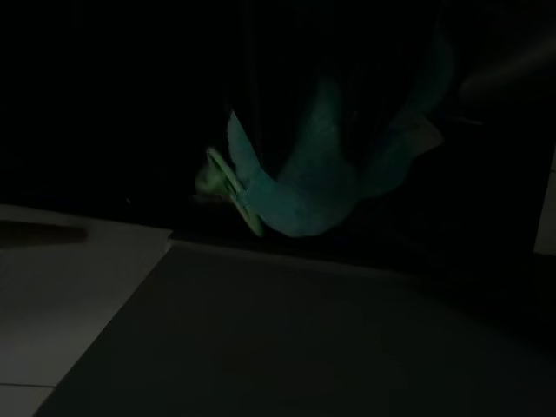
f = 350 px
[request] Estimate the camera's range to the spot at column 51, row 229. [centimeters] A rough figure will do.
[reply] Somewhere near 56 cm.
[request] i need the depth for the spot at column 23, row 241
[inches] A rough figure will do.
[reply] Estimated at 19 in.
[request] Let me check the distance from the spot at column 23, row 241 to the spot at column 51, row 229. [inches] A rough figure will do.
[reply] Somewhere around 3 in.
